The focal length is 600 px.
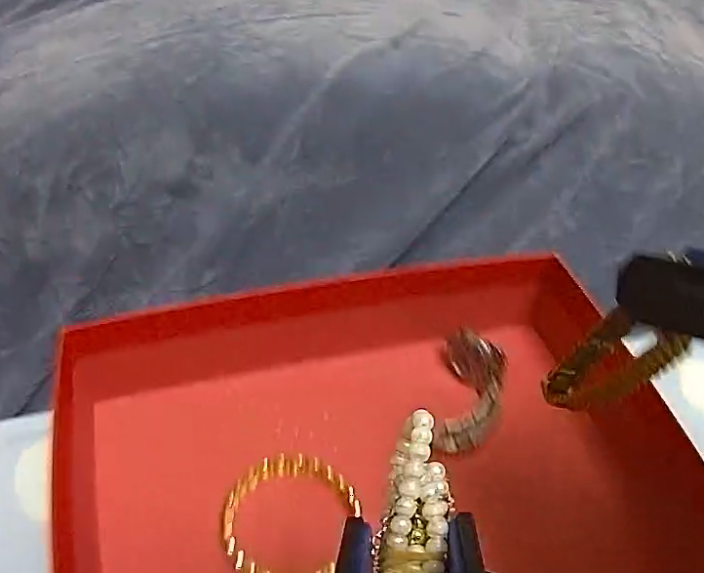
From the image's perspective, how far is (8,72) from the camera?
1.958 ft

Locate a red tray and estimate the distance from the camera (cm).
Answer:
(74, 471), 21.2 cm

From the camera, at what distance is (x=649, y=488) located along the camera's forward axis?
23.1cm

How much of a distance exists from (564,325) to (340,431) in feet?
0.402

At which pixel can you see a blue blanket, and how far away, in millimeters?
(235,43), 631 millimeters

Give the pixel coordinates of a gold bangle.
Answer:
(286, 522)

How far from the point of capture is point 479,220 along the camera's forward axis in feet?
2.397

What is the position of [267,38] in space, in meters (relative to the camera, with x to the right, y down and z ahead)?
(-0.099, -0.282, 0.642)

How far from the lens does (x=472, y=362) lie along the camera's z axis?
281 mm

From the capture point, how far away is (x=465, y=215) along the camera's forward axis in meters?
0.725

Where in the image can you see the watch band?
(608, 366)

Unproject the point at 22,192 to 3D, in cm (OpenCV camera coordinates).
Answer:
(-35.4, -11.2, 57.9)

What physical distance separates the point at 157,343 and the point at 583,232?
647 mm

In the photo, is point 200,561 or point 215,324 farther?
point 215,324

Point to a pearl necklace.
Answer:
(417,514)

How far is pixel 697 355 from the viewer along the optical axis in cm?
31.9

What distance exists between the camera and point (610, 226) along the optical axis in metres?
0.769

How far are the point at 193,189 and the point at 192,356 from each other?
40.2 centimetres

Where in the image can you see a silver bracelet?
[483, 380]

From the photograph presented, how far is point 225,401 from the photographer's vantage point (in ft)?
0.892

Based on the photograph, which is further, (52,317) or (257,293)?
(52,317)

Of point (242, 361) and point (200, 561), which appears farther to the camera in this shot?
point (242, 361)

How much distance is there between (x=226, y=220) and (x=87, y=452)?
0.440 meters
